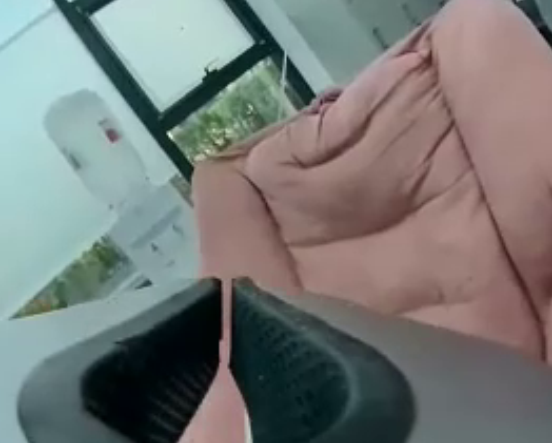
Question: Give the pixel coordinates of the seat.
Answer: (494, 193)

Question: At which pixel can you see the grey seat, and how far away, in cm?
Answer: I can't find the grey seat in this picture.

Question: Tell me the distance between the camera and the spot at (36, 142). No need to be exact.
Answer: It's 150cm away.

